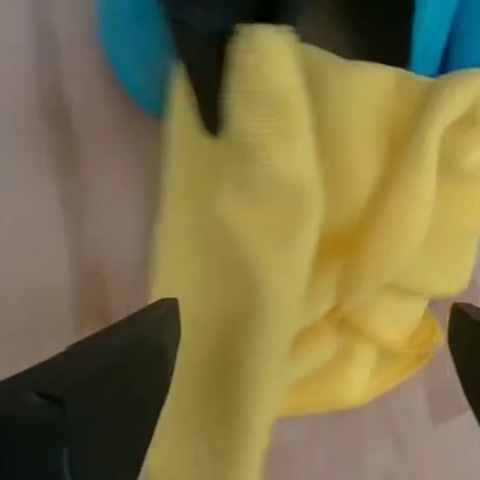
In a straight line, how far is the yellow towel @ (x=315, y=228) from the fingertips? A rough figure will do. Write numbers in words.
Three centimetres

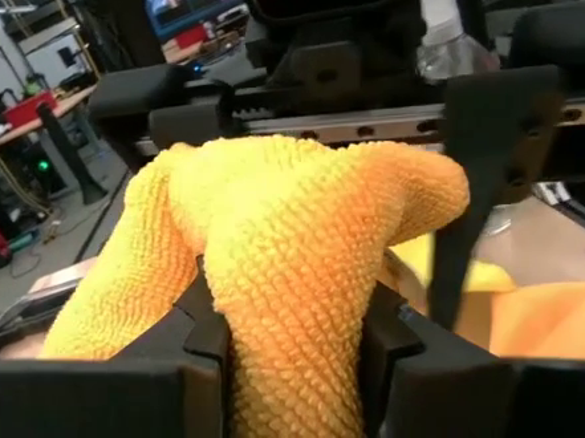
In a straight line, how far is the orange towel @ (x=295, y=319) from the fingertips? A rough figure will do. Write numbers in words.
Three centimetres

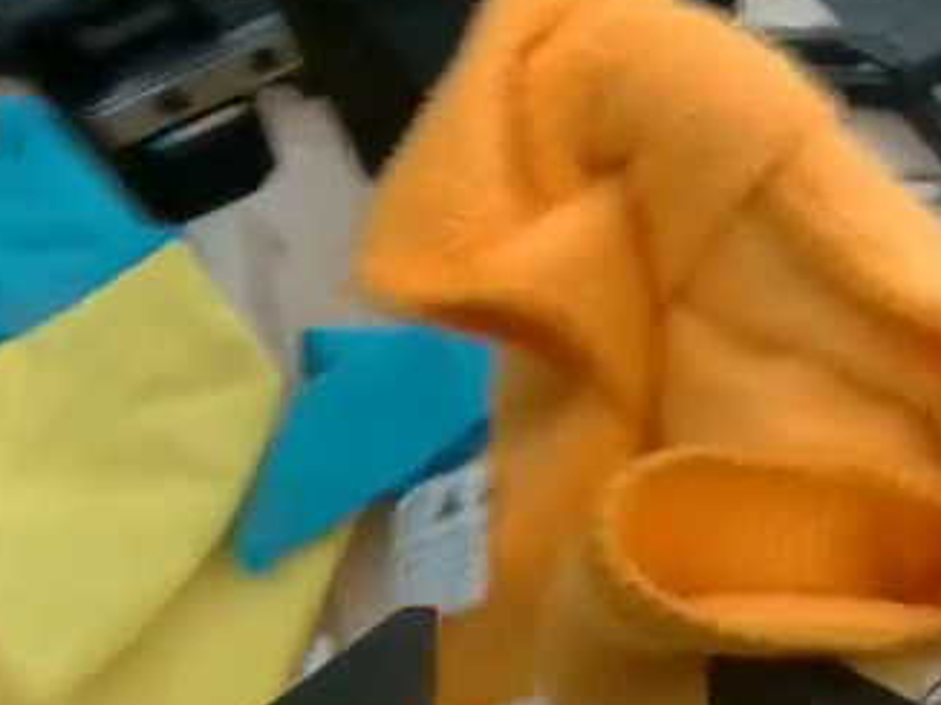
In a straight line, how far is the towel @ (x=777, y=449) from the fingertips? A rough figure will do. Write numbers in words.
Three centimetres

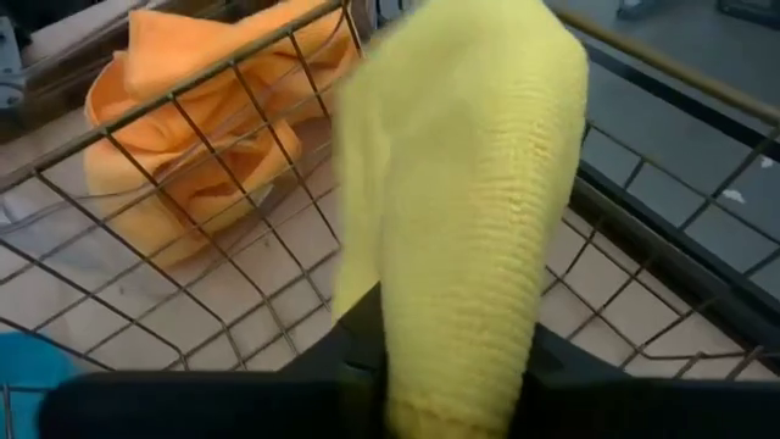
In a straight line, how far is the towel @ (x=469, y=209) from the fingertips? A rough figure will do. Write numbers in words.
Four centimetres

